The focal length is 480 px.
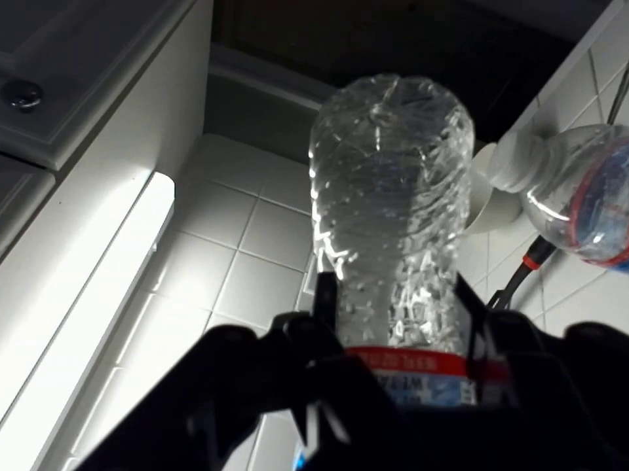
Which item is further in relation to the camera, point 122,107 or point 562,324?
point 122,107

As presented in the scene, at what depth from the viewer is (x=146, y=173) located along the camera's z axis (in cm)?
70.3

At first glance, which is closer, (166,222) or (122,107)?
(122,107)

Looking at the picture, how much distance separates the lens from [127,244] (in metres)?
0.67

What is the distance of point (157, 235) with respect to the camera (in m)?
0.75

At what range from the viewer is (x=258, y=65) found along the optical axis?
1012mm

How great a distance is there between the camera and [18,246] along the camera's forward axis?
1.313 ft

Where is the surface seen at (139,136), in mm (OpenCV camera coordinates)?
(-230, -131, 629)

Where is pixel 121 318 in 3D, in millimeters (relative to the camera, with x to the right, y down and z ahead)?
(-284, 123, 700)

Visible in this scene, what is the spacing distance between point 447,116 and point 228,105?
0.91 meters

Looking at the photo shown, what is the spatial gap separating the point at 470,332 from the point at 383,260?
3.3 centimetres

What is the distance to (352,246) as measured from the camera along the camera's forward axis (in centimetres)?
14.4

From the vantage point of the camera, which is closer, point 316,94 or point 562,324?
point 562,324

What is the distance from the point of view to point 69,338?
1.863ft

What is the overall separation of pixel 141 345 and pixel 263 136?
19.98 inches

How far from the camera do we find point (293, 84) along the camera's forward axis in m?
1.02

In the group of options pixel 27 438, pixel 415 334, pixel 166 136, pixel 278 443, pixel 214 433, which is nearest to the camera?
pixel 214 433

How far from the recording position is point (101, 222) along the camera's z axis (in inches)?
23.11

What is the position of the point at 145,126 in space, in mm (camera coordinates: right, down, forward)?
(-225, -145, 634)

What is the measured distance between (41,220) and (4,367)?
0.486 ft

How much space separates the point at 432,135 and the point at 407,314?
0.05 meters

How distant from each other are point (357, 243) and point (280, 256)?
0.69 metres

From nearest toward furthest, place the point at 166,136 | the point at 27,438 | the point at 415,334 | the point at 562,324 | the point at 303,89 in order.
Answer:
the point at 415,334 < the point at 562,324 < the point at 27,438 < the point at 166,136 < the point at 303,89
